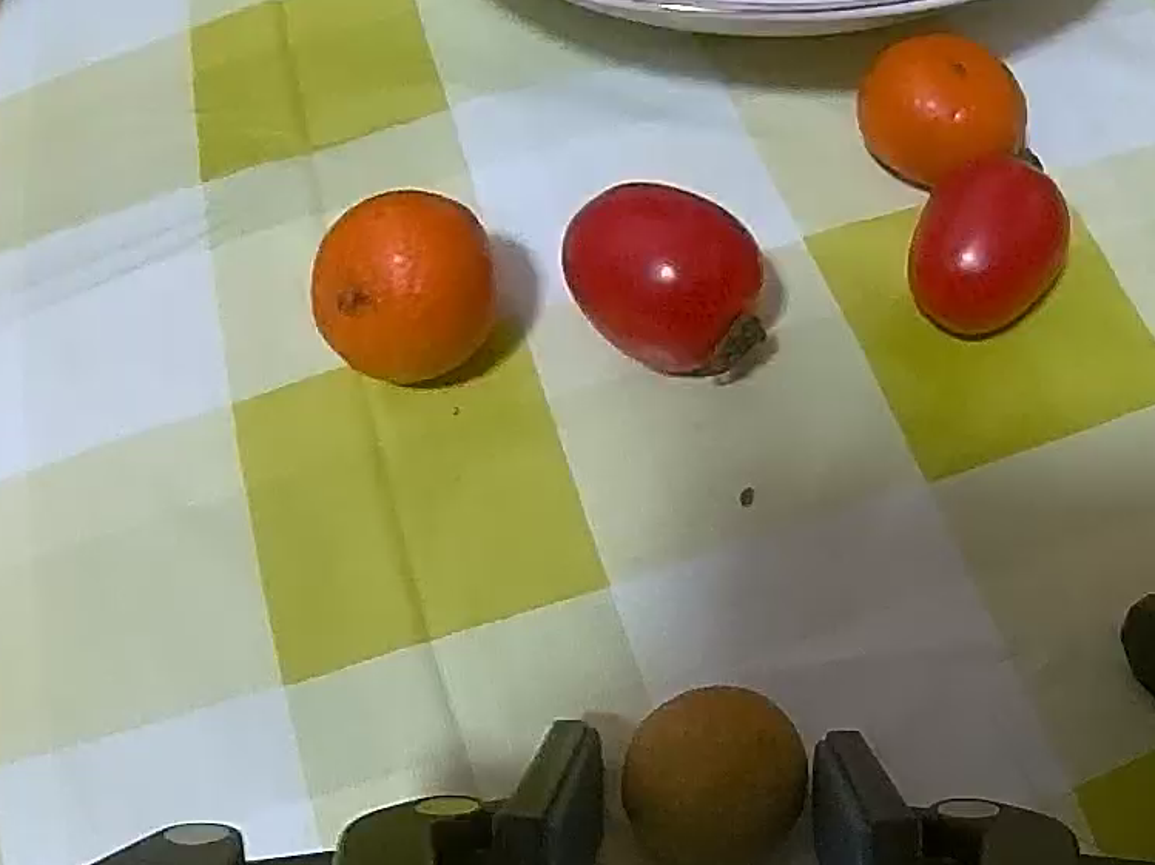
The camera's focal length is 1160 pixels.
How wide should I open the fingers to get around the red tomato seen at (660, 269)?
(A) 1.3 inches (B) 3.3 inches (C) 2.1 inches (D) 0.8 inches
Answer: (A) 1.3 inches
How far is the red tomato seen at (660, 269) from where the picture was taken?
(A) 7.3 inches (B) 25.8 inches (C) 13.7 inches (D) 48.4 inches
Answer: (A) 7.3 inches
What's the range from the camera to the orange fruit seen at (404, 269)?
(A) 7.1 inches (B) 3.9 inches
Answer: (A) 7.1 inches
